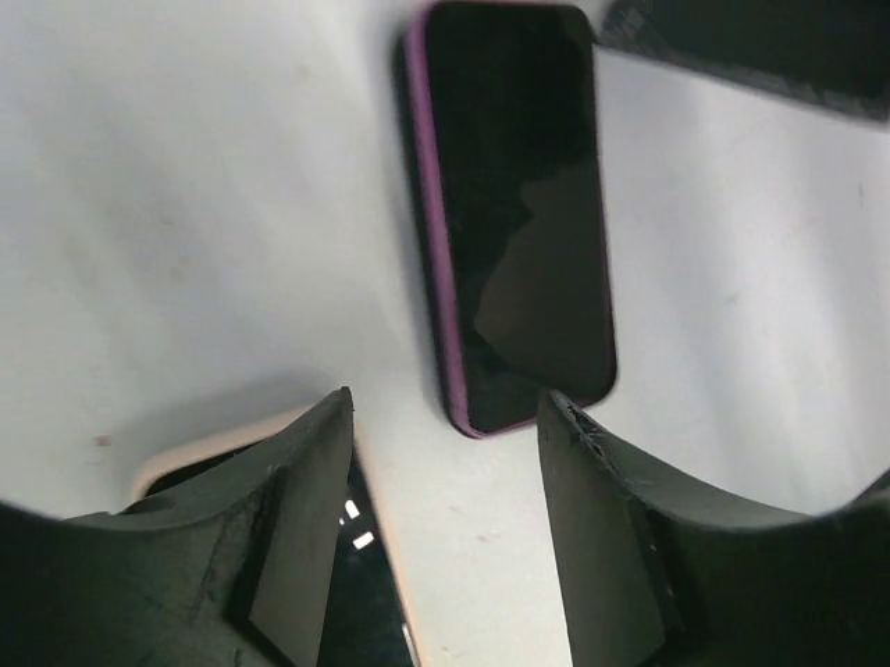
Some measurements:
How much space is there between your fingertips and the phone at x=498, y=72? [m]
Roughly 0.109 m
